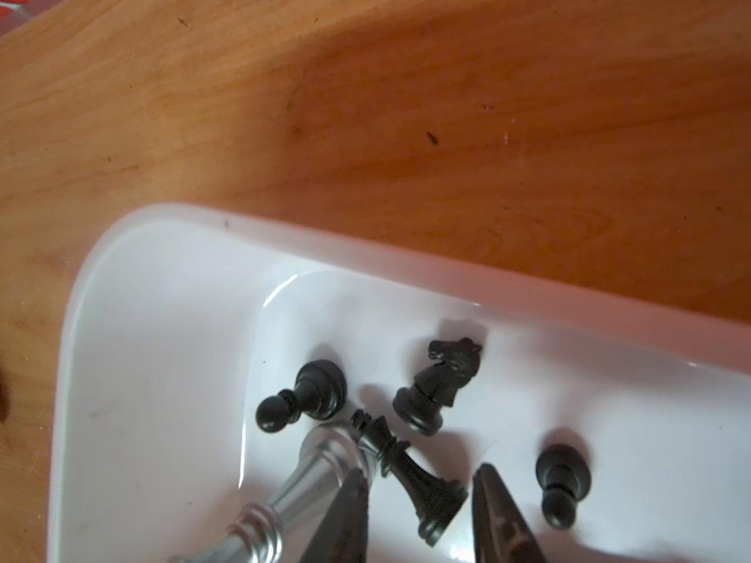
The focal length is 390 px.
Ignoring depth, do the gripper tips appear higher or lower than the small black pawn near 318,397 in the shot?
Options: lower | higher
lower
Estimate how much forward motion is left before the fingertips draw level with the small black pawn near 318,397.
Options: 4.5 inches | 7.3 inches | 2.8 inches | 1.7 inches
1.7 inches
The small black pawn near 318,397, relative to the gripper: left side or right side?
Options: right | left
left
